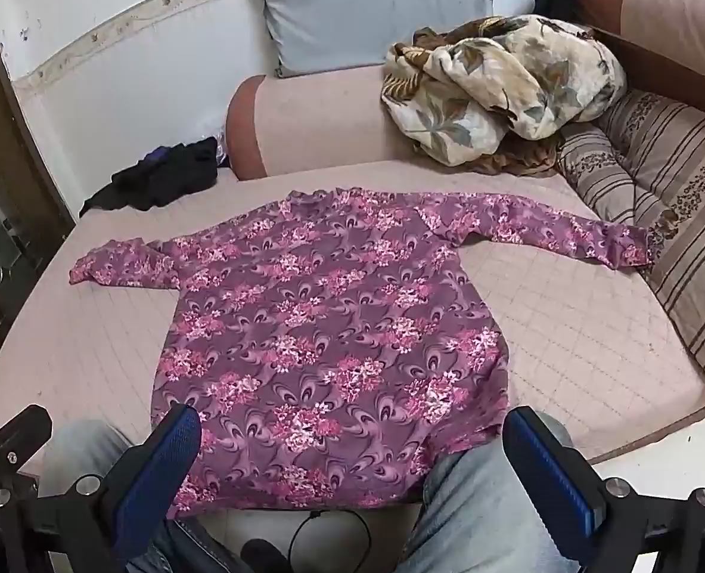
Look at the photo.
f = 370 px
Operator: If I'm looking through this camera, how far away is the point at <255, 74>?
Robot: Approx. 95.7 centimeters.
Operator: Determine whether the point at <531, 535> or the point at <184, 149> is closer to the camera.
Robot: The point at <531, 535>.
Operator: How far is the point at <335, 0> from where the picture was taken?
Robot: Approx. 73.6 centimeters.
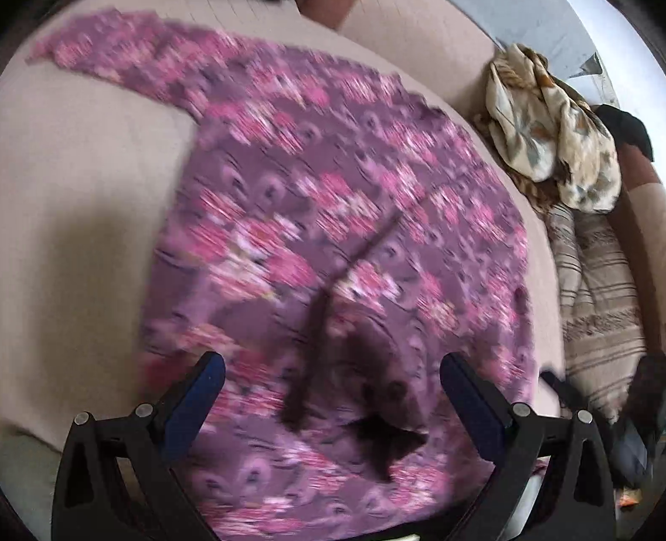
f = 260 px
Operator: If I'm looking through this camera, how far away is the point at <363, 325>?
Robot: Approx. 13.6 centimeters.
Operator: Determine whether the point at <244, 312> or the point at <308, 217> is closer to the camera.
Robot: The point at <244, 312>.
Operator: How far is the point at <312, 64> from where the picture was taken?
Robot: Approx. 22.2 centimeters.
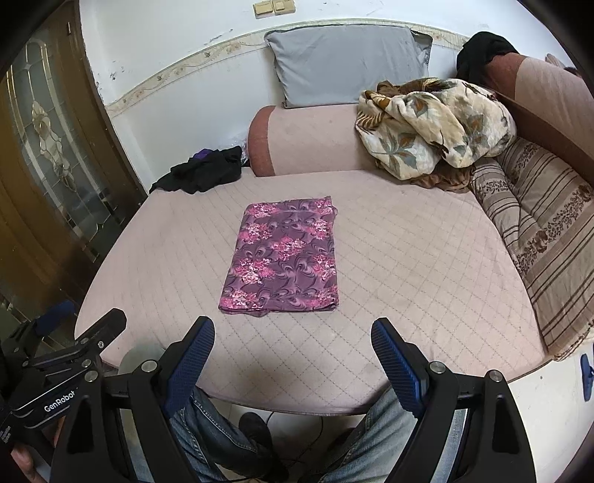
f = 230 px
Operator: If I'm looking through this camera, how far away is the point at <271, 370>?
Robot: Approx. 34.2 centimeters.
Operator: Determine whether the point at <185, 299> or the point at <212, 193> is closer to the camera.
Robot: The point at <185, 299>.
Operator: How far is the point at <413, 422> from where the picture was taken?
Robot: Approx. 20.2 centimeters.
